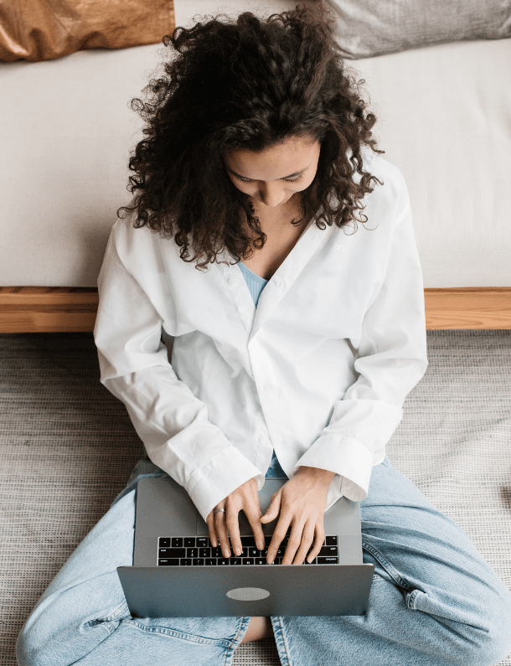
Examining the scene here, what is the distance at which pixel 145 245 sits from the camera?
3.39ft

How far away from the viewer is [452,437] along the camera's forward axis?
1.51 meters

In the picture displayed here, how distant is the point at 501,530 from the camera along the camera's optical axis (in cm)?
138

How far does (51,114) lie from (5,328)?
0.47 m

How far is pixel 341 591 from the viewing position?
1019mm

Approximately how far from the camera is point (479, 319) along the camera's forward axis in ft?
4.57

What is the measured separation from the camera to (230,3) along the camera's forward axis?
155 centimetres

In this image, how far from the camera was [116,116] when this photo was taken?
1370 millimetres

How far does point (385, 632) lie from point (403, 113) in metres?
1.01

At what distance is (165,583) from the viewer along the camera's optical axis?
0.98m

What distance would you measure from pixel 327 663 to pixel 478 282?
0.78 metres

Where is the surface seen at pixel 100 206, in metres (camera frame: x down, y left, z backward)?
(-0.25, 0.30, -1.27)

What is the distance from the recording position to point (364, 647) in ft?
3.69

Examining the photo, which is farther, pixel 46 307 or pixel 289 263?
pixel 46 307

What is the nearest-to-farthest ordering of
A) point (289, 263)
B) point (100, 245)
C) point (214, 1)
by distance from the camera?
point (289, 263) < point (100, 245) < point (214, 1)

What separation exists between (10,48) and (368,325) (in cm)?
97

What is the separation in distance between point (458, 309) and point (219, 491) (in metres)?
0.65

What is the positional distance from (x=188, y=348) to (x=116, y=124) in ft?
1.72

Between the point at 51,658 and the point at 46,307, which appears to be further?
the point at 46,307

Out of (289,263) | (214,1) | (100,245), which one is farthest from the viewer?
(214,1)

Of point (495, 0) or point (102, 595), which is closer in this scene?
point (102, 595)

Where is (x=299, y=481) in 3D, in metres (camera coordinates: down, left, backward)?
(0.25, -0.07, -1.08)

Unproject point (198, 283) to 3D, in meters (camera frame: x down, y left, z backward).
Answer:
(-0.08, 0.09, -1.04)
